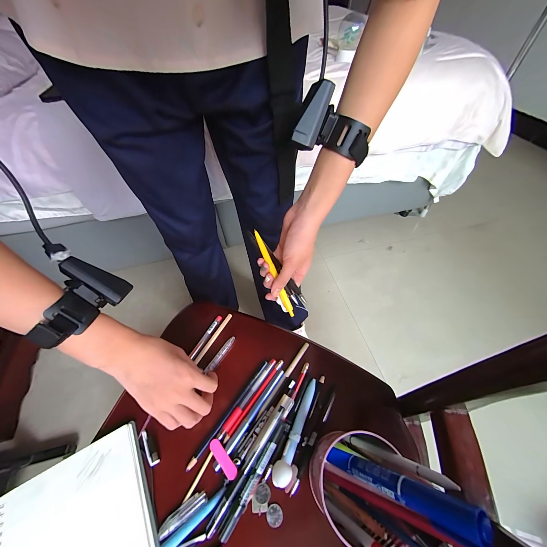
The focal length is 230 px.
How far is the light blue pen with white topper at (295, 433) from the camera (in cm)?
30.2
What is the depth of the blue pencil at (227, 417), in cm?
31.9
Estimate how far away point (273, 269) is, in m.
0.338
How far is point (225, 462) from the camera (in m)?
0.282
